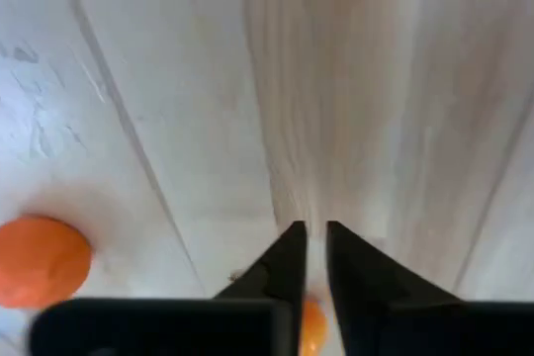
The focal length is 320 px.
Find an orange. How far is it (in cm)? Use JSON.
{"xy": [29, 259], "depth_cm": 12.7}
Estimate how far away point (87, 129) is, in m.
0.106
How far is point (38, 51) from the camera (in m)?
0.091
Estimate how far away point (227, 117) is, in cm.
9.8
